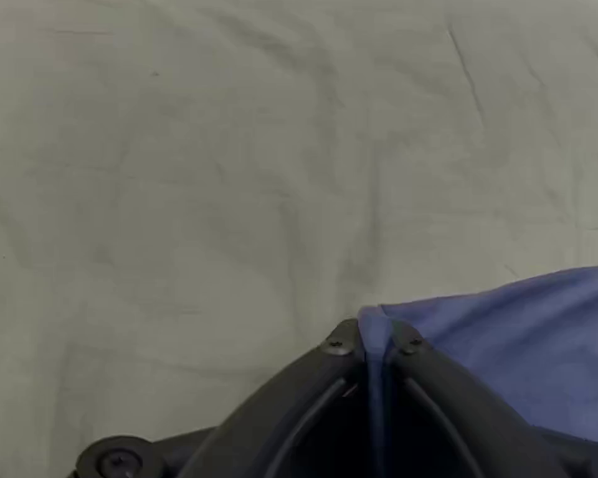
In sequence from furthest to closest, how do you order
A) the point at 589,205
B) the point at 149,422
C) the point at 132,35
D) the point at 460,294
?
1. the point at 132,35
2. the point at 589,205
3. the point at 460,294
4. the point at 149,422

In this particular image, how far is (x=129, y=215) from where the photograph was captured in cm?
15.7

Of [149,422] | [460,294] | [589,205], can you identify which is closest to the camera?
[149,422]

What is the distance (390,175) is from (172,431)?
15.0 centimetres

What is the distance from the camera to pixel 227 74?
199 mm

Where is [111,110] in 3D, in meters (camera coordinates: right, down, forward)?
(-0.114, -0.069, 0.184)

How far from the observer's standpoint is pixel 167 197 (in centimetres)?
16.2

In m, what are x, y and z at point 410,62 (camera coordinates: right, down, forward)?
(0.074, -0.121, 0.212)

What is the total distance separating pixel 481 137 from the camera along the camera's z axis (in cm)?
18.5

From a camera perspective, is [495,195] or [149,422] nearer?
[149,422]

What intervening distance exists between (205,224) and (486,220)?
5.32 inches

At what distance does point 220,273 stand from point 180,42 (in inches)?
6.58

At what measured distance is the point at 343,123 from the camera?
184 millimetres

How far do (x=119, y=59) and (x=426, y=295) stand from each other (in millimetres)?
237

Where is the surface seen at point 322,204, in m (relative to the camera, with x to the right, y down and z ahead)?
(0.011, -0.016, 0.163)

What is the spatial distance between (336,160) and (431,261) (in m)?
0.068

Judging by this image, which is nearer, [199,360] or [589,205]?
[199,360]

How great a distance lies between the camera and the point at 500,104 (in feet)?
0.654

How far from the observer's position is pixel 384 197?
0.165m

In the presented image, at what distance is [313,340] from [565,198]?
6.51 inches

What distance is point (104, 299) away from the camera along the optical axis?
0.140 metres

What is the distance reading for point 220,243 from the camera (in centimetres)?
15.3

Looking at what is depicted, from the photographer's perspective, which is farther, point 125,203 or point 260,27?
point 260,27
